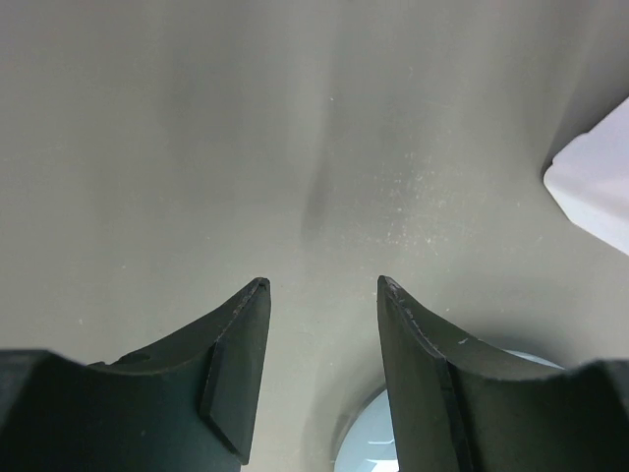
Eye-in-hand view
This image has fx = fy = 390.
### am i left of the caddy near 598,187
Yes.

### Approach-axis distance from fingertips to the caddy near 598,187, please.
0.037m.

